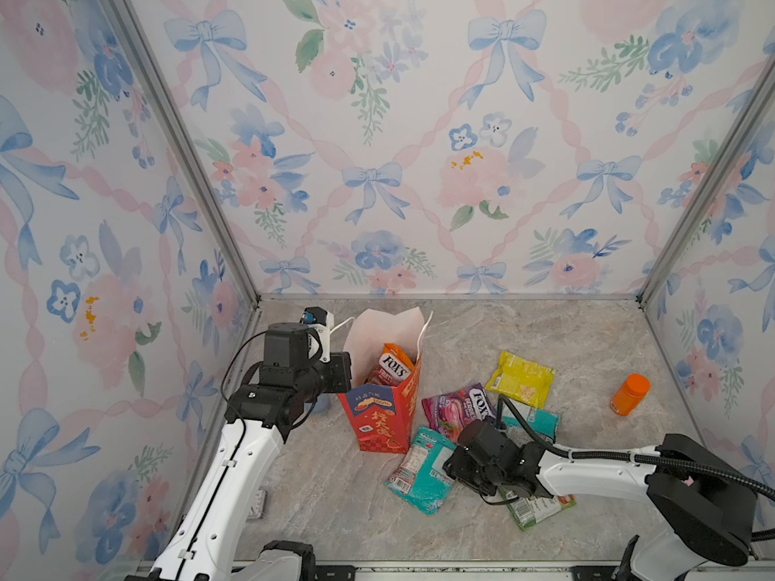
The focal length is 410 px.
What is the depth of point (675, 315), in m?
1.127
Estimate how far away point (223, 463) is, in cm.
46.5
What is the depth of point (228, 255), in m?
1.102
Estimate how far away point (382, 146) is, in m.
0.932
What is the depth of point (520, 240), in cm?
111.9
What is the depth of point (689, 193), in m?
1.008
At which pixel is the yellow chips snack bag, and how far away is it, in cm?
(516, 378), 100.9 cm
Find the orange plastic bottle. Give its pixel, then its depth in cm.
(634, 388), 91.5 cm
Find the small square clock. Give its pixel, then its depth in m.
(256, 511), 0.815 m
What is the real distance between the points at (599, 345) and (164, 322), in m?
1.055
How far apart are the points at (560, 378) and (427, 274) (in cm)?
47.7
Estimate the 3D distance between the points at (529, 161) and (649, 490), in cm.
76.1
